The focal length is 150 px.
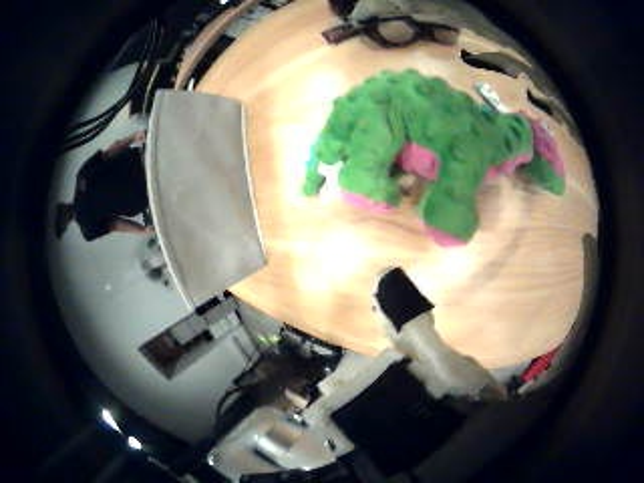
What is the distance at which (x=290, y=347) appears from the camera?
205.4 cm

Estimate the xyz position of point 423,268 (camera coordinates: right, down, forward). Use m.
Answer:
(0.117, 0.035, 0.149)

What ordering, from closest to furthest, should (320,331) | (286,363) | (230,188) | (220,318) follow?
(230,188) → (320,331) → (286,363) → (220,318)

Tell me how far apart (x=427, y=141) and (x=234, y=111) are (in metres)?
0.288

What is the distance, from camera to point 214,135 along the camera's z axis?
0.558 feet

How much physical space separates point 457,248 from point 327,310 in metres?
0.217

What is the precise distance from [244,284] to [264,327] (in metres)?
2.643

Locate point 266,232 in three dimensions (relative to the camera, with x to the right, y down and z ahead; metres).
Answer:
(-0.095, -0.010, 0.264)

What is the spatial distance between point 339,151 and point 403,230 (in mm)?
103

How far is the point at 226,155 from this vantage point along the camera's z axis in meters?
0.194

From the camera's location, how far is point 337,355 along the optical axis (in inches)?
12.77

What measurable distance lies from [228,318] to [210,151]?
11.801 ft

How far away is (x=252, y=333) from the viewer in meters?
2.973

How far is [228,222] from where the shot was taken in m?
0.212

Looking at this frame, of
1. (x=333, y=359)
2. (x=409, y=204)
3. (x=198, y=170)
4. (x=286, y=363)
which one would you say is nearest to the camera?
(x=409, y=204)

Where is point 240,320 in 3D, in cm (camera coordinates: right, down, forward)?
(-183.1, 192.0, 299.3)

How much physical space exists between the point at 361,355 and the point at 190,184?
0.410m

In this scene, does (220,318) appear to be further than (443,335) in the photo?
Yes

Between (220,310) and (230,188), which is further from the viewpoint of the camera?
(220,310)

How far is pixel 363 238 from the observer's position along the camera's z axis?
0.177 metres

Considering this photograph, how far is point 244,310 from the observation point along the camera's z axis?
267.2 centimetres

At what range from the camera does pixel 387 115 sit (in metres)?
0.073
